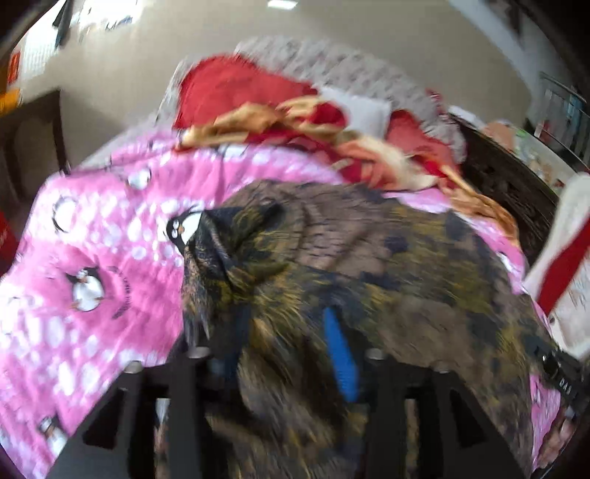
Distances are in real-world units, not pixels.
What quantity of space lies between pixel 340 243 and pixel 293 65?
0.754 m

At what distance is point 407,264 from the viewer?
7.57 inches

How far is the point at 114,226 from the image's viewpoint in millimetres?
166

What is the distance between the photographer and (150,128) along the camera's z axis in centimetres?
53.7

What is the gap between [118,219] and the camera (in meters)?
0.169

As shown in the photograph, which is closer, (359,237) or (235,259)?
(235,259)

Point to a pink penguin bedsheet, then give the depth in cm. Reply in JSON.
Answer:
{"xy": [92, 240], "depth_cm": 15.6}

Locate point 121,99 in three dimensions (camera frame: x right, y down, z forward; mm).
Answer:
(-893, -831, 769)

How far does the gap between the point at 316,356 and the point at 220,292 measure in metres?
0.080

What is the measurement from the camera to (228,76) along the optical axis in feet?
1.700

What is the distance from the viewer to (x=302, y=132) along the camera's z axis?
26.8cm

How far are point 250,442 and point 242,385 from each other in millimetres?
38

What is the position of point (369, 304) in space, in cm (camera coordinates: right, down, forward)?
(6.9, 4.3, 17.3)

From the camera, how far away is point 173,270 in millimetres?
167

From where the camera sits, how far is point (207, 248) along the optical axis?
152 mm

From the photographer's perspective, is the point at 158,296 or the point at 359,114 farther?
the point at 359,114

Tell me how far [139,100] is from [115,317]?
126.5 centimetres
